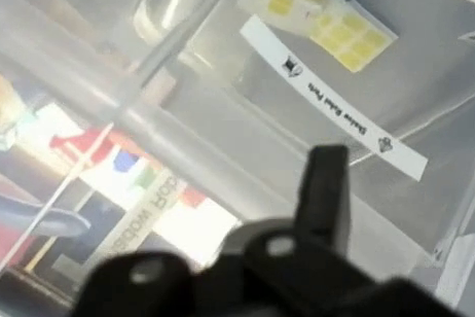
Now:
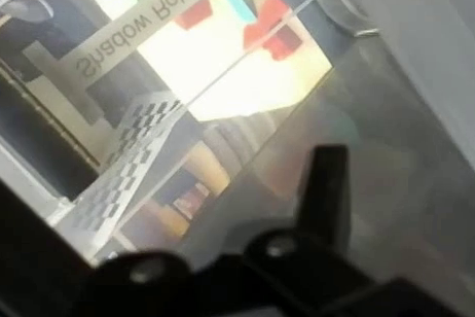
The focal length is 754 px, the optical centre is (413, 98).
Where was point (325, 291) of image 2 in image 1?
on the gripper
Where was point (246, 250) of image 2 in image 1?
on the gripper
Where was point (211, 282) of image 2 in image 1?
on the gripper
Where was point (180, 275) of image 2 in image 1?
on the gripper
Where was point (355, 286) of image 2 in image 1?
on the gripper
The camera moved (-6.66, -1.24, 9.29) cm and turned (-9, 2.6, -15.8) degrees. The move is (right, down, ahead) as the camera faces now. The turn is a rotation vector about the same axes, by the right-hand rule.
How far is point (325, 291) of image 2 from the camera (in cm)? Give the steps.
Same point in image 1: it moves with the camera, so can't triangulate
Estimated depth ≈ 10.4 cm
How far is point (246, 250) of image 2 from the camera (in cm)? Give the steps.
Same point in image 1: it moves with the camera, so can't triangulate
Estimated depth ≈ 11.4 cm
